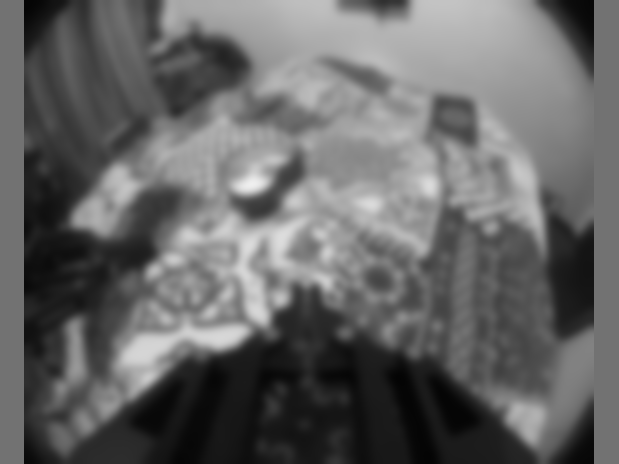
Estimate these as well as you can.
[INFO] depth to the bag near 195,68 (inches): 40.5
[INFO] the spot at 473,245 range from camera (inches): 6.8
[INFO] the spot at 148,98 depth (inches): 45.7
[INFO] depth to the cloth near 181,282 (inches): 6.1
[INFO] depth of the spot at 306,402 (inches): 3.7
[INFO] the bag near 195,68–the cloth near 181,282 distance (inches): 62.1
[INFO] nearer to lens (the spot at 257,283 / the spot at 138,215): spot at 257,283
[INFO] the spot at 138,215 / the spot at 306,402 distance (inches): 12.7
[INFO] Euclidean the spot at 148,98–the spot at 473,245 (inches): 79.4
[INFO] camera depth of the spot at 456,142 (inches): 15.7
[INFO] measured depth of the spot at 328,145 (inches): 11.3
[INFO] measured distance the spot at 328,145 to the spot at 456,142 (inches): 14.6
